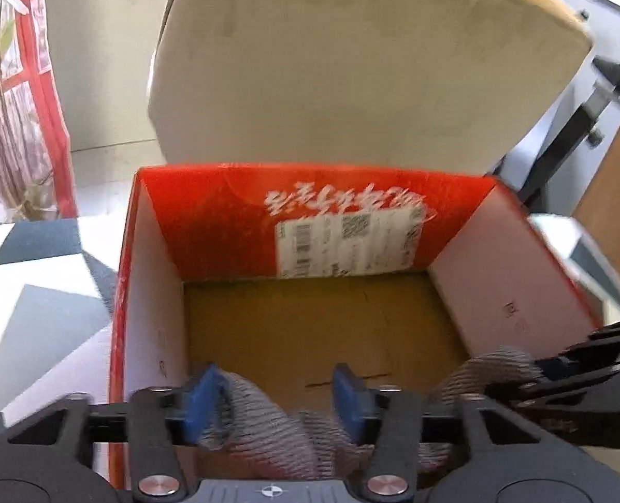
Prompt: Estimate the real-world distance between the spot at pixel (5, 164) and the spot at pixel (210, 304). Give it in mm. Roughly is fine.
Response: Roughly 428 mm.

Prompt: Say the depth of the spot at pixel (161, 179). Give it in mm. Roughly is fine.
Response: The depth is 249 mm.

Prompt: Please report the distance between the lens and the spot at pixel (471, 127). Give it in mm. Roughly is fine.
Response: Its depth is about 368 mm.

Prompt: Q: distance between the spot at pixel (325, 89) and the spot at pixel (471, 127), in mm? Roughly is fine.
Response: About 169 mm apart.

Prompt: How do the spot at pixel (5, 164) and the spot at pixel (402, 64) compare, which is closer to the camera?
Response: The nearer one is the spot at pixel (402, 64).

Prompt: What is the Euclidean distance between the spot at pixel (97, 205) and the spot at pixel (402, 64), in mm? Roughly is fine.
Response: My estimate is 1228 mm.

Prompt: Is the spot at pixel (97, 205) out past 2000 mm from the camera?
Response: nope

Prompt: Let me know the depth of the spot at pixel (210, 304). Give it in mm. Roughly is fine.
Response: Depth: 317 mm.

